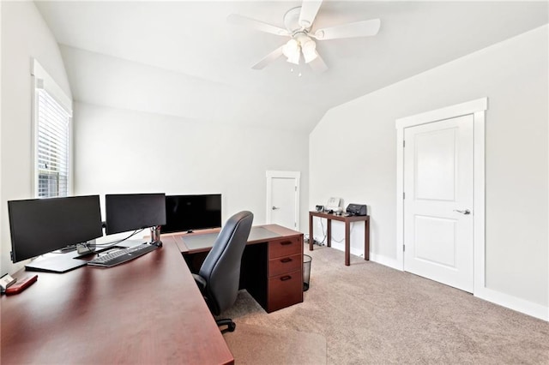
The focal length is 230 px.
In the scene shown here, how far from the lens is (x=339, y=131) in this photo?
14.0ft

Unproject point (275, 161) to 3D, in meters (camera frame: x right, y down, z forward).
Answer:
(0.03, -0.42, 4.62)

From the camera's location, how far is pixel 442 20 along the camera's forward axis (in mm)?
1989

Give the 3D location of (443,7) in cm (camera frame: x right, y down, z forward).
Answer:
(135, -140, 184)

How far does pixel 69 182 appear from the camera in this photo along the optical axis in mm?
2826

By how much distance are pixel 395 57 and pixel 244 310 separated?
10.2 feet

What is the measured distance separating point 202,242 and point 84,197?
0.90m

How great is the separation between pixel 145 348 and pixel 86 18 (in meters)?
2.60

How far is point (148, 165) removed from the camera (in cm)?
345

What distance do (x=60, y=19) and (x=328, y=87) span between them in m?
3.02

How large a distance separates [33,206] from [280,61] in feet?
8.35

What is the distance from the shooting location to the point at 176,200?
7.88 feet

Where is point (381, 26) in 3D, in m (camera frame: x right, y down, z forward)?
(0.96, -1.39, 2.06)

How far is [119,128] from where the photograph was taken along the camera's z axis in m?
3.27

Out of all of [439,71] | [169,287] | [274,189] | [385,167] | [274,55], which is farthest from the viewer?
[274,189]

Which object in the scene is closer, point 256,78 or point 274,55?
point 274,55

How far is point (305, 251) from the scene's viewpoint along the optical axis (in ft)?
13.5

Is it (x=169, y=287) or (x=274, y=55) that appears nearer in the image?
(x=169, y=287)

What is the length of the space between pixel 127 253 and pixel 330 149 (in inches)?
147

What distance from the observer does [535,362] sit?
160cm

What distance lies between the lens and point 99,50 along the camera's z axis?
2471mm

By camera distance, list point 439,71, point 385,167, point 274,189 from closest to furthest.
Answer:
point 439,71 < point 385,167 < point 274,189
